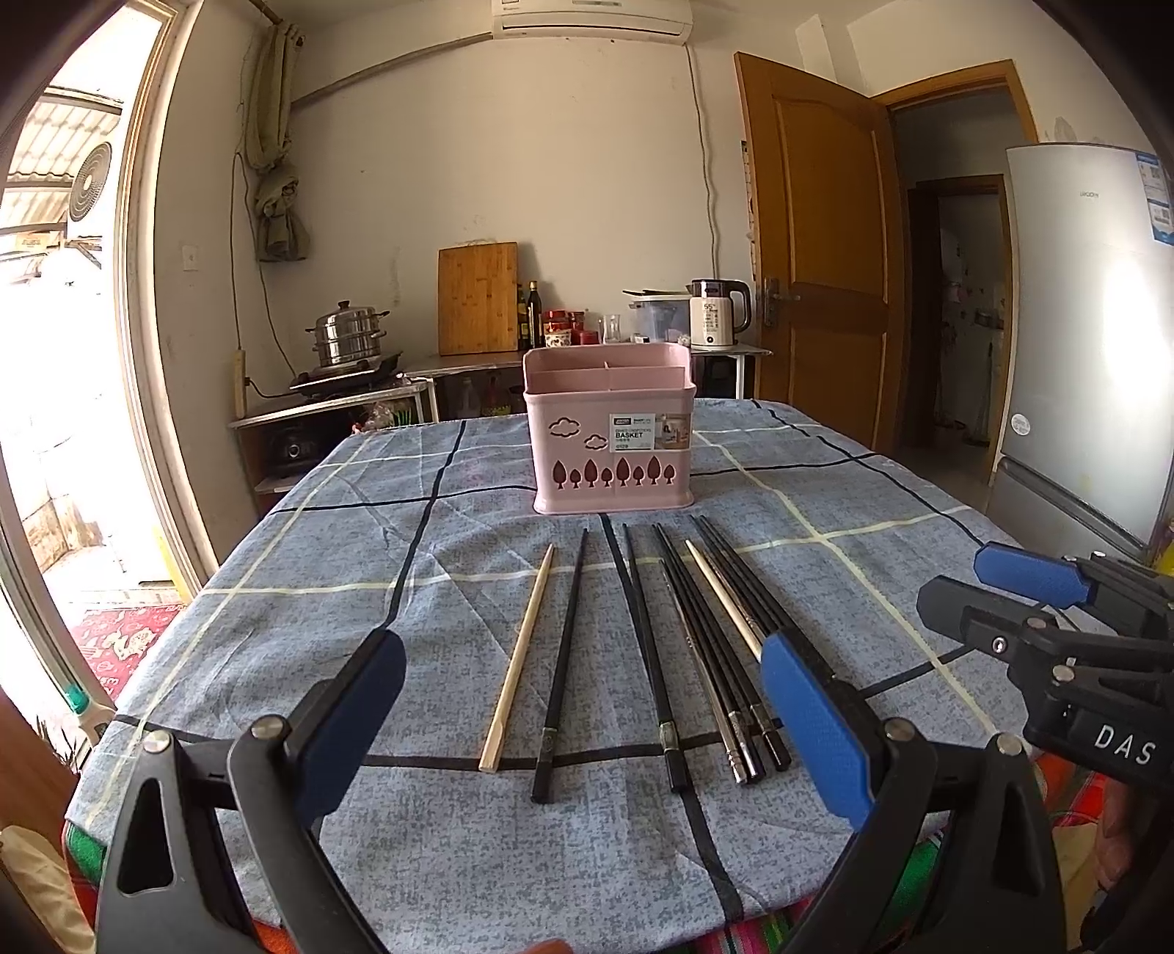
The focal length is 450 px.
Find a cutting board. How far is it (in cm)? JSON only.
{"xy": [475, 276], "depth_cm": 152.1}
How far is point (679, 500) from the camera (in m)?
0.405
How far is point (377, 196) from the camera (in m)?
1.355
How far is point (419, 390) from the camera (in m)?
1.256
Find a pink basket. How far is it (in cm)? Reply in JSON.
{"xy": [609, 412], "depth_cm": 37.1}
